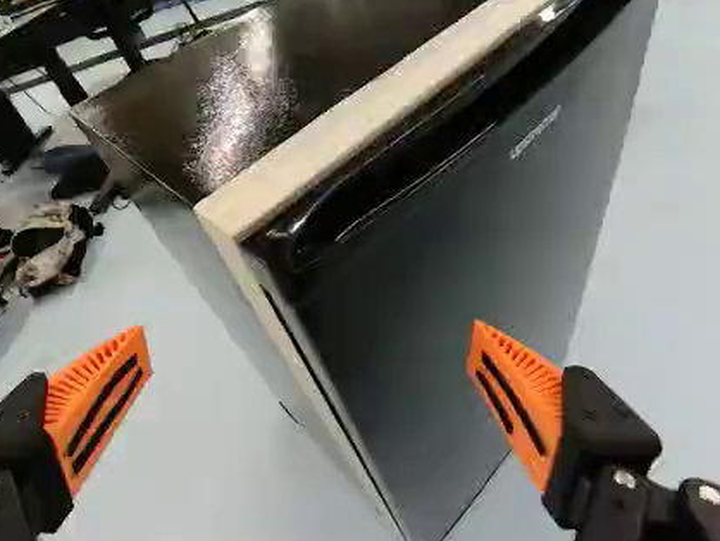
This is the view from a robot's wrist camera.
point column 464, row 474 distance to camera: 65.9 centimeters
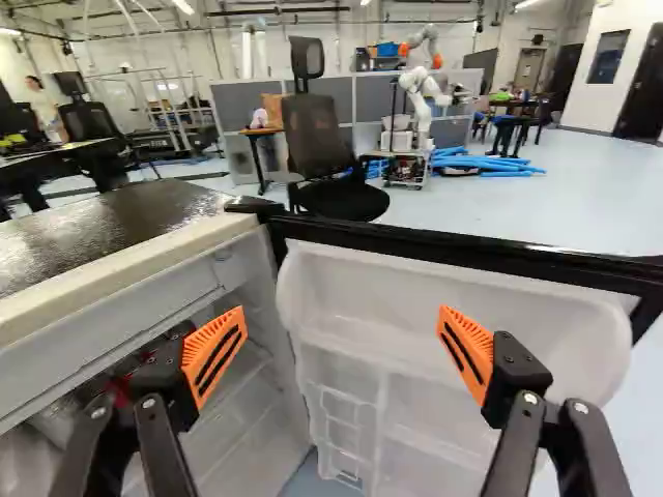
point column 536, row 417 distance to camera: 9.6 centimeters
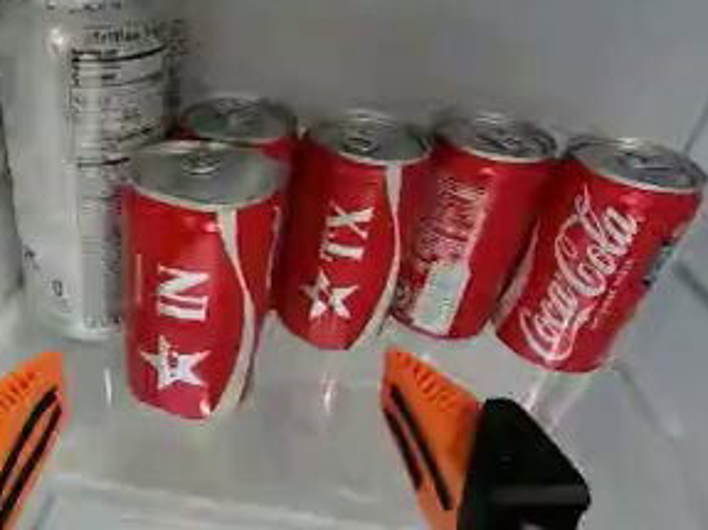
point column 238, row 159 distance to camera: 21.8 centimeters
